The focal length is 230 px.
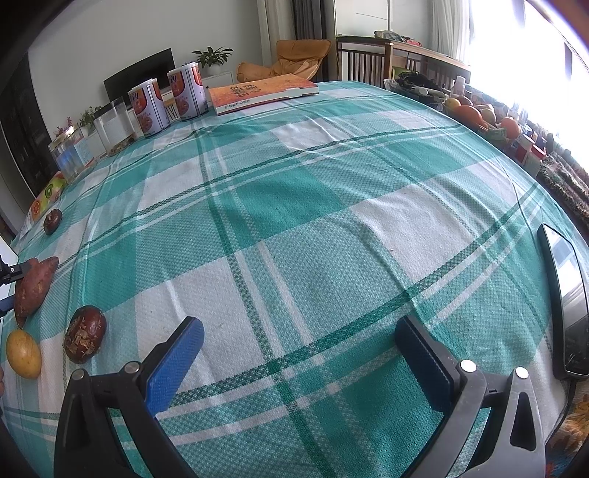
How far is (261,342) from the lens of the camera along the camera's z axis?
0.11 metres

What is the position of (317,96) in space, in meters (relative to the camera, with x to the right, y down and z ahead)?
(0.038, -0.306, 0.365)

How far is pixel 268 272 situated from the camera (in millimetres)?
137

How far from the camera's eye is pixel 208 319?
120 mm

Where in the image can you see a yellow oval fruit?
(24,353)

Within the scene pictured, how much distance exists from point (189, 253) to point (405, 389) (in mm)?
161

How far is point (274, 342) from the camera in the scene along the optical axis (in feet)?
0.36

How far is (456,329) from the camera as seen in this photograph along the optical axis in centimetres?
10.2

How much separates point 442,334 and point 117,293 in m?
0.22

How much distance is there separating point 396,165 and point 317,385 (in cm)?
20.4

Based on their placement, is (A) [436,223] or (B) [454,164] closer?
(A) [436,223]

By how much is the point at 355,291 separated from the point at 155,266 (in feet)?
0.46

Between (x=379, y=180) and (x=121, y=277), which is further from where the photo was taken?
(x=379, y=180)

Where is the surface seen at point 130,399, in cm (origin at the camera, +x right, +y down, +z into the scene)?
(-5.1, 4.4, 4.3)

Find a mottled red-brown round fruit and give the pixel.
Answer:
(85,335)

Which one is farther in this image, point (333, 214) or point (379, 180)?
point (379, 180)

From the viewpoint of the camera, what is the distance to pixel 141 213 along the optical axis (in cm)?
18.6

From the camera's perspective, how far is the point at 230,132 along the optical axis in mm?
276

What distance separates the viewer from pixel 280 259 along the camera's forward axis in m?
0.14
